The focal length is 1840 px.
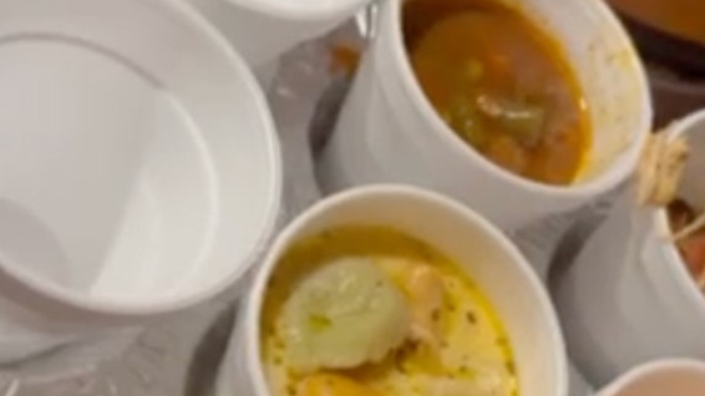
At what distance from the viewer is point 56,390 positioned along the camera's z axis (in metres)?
0.59

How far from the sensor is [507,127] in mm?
671

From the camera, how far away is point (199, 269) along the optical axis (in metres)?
0.58

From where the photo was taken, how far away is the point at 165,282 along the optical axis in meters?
0.58

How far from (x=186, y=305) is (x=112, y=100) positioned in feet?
0.31

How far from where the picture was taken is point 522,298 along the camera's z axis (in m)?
0.62

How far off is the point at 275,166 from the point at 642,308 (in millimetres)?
155

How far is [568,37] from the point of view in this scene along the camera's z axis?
698 mm

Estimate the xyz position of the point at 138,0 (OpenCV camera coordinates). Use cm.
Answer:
(-7, -6, 58)

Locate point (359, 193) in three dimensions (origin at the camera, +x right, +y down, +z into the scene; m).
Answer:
(0.00, 0.00, 0.60)

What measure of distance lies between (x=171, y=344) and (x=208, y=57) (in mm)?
101

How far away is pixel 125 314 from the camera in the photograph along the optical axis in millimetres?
527

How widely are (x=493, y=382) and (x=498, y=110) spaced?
4.3 inches

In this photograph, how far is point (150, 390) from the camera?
0.61 metres

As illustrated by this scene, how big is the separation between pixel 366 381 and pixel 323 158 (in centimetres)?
10

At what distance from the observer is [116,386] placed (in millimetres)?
604

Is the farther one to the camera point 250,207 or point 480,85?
point 480,85

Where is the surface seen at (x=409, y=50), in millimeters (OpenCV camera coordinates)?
(21, -53, 667)

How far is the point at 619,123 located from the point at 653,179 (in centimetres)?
4
